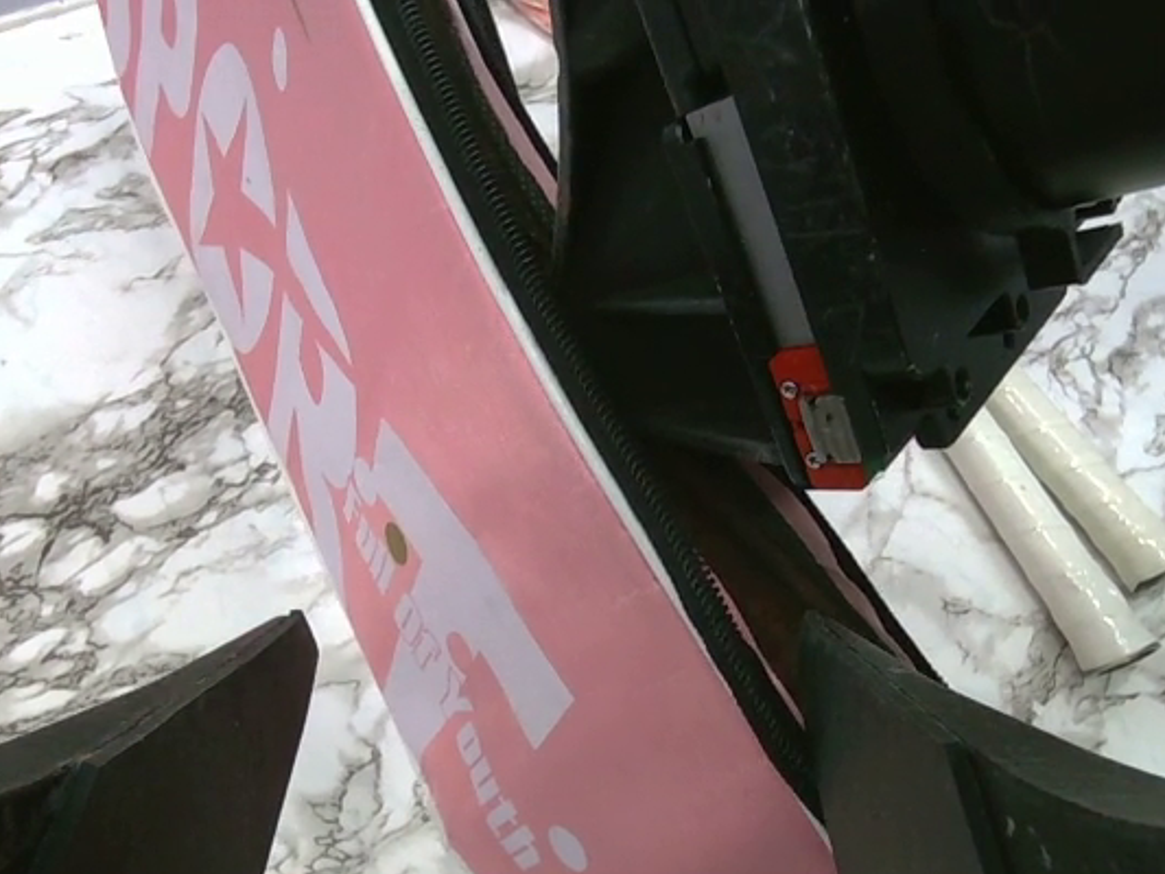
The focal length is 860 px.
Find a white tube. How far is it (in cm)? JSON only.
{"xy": [1087, 604], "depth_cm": 35.3}
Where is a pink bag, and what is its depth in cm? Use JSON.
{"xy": [503, 534], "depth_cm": 17.5}
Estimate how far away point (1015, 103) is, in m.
0.080
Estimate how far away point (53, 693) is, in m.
0.316
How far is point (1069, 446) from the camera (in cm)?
39.1
